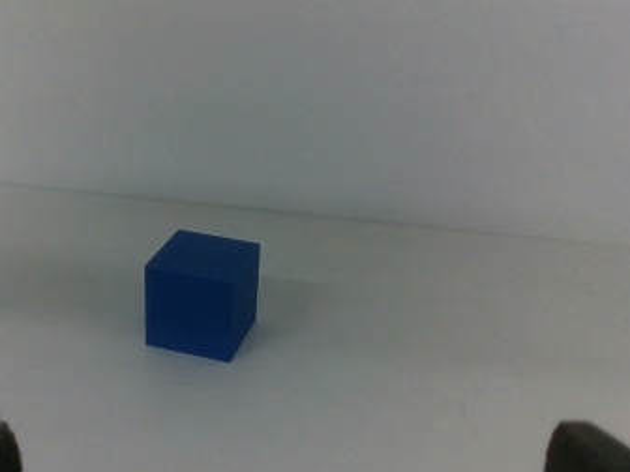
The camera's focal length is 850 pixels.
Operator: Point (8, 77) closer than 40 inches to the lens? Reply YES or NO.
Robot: YES
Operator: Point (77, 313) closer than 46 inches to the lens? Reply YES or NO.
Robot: YES
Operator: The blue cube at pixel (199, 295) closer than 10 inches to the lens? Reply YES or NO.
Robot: NO
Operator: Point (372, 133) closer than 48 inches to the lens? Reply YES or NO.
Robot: YES
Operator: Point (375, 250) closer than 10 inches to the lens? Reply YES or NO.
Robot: NO
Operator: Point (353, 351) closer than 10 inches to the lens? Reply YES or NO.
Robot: NO
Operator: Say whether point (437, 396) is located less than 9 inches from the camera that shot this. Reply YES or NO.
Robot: NO
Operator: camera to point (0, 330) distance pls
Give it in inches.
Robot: 18
